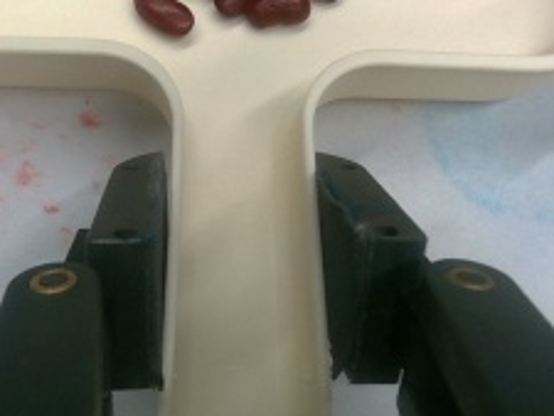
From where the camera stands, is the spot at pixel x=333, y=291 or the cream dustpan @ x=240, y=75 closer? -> the spot at pixel x=333, y=291
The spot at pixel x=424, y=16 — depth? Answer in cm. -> 12.3 centimetres
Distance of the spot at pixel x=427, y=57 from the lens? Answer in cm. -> 9.9 centimetres
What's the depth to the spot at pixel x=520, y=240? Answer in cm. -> 12.5 centimetres
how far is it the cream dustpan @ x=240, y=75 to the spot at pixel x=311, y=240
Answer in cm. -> 4.2 centimetres
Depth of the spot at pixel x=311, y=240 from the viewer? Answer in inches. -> 3.5 inches
